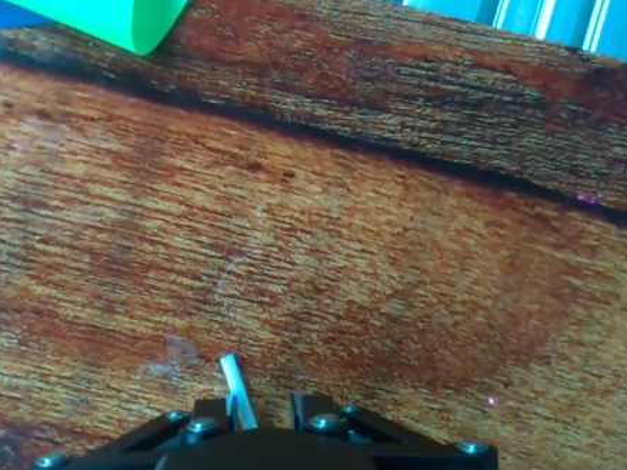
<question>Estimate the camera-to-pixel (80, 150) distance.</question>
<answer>0.262 meters</answer>
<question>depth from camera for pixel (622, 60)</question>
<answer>0.275 meters</answer>
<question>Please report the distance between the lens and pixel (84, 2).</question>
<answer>0.241 meters</answer>
